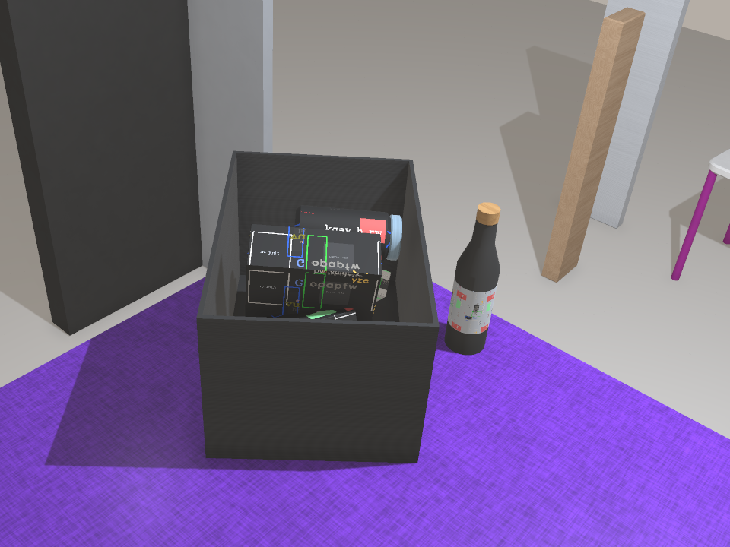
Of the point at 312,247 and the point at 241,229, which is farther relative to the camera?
the point at 241,229

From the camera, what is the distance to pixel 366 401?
3.106 ft

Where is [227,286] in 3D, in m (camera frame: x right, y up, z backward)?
(-0.188, -0.018, -1.120)

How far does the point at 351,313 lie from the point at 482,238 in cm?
21.0

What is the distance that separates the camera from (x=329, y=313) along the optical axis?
1008mm

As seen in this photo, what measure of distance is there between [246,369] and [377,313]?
1.200ft

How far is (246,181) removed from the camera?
119.8 cm

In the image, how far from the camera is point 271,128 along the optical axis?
7.424ft

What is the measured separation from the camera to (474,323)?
3.765ft

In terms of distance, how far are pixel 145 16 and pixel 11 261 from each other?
102.8 cm

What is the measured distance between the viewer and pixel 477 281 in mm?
1105

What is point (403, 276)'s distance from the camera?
3.941ft

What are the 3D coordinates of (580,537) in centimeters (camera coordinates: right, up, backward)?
(24.8, -30.4, -93.9)

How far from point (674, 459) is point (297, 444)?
0.483 m

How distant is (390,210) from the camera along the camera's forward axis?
123.3 centimetres

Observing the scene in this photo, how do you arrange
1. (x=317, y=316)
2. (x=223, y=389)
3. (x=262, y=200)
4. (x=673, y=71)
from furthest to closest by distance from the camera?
1. (x=673, y=71)
2. (x=262, y=200)
3. (x=317, y=316)
4. (x=223, y=389)

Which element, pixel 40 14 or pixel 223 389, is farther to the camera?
pixel 40 14
